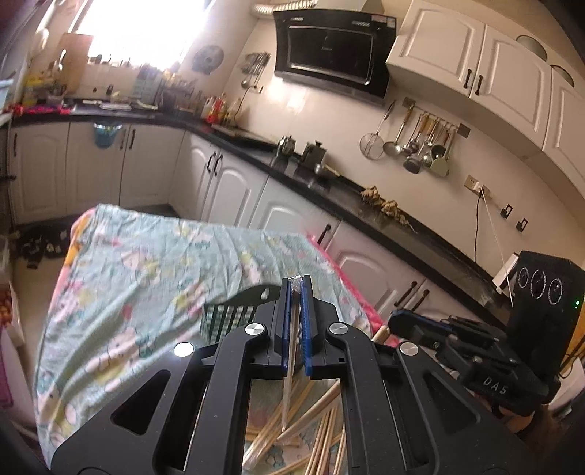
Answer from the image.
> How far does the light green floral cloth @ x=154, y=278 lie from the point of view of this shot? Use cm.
39.9
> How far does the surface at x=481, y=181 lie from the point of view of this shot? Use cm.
90.2
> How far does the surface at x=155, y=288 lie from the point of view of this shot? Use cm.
38.2
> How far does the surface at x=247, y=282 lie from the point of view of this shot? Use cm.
52.0
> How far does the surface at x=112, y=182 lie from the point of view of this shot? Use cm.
106.2
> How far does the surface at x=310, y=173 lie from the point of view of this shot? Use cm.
118.0
